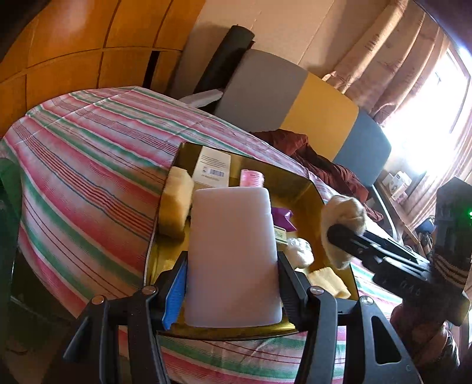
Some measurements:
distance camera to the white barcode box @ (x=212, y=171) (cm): 25.1
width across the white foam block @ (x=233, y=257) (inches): 2.1
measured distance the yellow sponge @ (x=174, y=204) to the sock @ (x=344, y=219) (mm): 162
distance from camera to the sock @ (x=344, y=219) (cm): 13.9
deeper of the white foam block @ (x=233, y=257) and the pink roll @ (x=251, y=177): pink roll
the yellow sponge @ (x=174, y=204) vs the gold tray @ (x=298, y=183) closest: yellow sponge
